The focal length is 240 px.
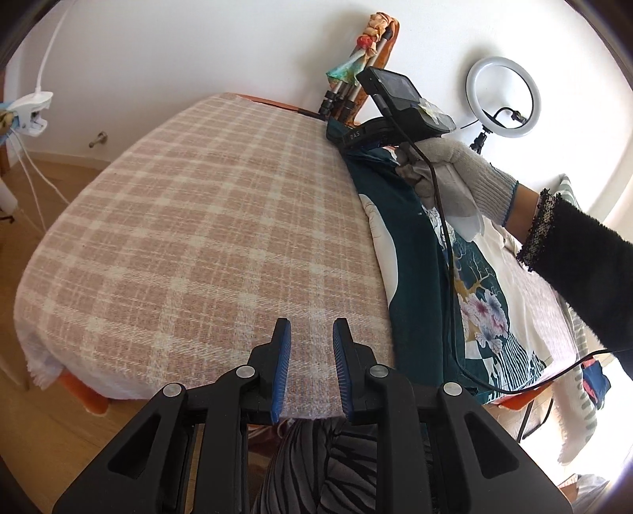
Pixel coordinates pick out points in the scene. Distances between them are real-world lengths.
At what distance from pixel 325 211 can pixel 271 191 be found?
0.058 m

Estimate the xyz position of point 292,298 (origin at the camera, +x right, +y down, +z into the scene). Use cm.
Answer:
(-1.3, 2.5, 16.6)

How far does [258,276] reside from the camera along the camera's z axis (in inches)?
6.59

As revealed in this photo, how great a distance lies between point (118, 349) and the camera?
10.0 centimetres

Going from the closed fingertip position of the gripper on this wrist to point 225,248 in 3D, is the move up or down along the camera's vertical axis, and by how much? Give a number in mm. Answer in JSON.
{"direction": "up", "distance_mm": 45}

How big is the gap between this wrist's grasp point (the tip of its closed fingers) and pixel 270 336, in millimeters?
30

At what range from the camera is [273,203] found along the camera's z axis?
0.741ft

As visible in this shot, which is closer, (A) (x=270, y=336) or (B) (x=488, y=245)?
(A) (x=270, y=336)

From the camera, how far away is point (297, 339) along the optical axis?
147mm

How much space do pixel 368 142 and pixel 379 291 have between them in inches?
7.79

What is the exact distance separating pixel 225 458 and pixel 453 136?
812 millimetres

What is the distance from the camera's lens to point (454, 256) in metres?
0.294

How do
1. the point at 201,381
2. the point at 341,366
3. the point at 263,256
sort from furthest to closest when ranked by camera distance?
1. the point at 263,256
2. the point at 201,381
3. the point at 341,366

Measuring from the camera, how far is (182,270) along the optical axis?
14.9 cm

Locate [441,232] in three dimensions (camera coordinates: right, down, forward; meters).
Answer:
(0.196, -0.045, 0.328)

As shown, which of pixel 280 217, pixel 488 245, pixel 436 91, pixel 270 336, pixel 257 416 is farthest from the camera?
pixel 436 91

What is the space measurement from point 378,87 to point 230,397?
1.022ft

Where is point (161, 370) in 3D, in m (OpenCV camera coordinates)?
(-0.083, 0.060, 0.105)

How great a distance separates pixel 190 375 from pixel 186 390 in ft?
0.174

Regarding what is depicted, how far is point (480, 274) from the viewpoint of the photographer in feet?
0.976

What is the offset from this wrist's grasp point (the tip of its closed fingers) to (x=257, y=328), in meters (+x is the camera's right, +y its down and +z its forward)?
(-0.033, 0.006, 0.013)

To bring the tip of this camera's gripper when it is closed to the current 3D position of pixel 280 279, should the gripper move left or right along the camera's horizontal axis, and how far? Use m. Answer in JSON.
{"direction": "left", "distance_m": 0.023}

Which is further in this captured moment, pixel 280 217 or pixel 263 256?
pixel 280 217

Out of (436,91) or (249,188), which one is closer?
(249,188)

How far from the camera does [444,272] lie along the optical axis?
24.6cm

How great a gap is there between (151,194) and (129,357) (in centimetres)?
14.6

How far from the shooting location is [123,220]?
0.503 feet
